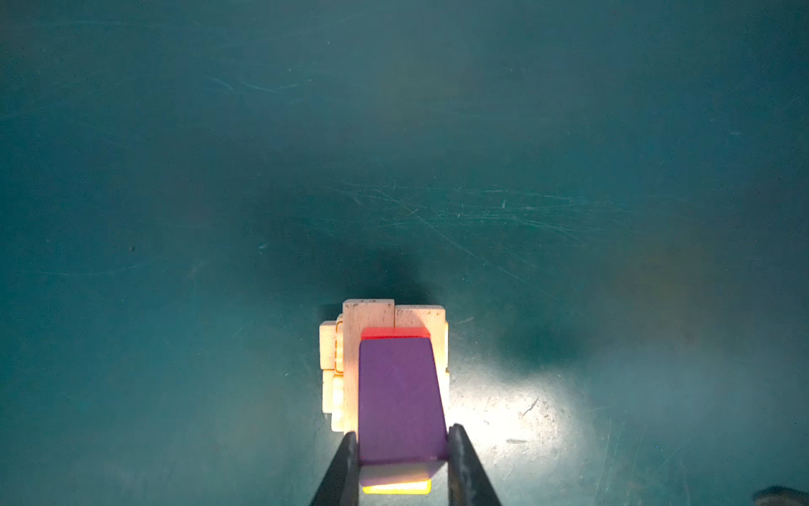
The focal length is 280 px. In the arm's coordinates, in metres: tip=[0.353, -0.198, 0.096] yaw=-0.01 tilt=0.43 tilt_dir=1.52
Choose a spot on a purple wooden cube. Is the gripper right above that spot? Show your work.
Purple wooden cube: at (398, 394)
Going straight down, the gripper lands at: (396, 441)
Gap right in the image: about 0.001 m
Gap up in the image: about 0.010 m
Image right, in the arm's axes = (cos(yaw), sin(yaw)) = (cos(-0.01), sin(-0.01)) = (1.000, -0.010)
Image up, in the arm's axes = (-sin(yaw), cos(yaw)) = (0.010, 1.000)
Move = gap right * image right + gap up * image up = 0.001 * (1.000, -0.010) + 0.010 * (0.010, 1.000) = (0.001, 0.010) m
New position = tip + move = (0.353, -0.198) + (0.001, 0.010) = (0.354, -0.188) m
Length of the move = sqrt(0.001^2 + 0.010^2) = 0.010 m
Lined up (within 0.02 m)? 0.010 < 0.02, so yes
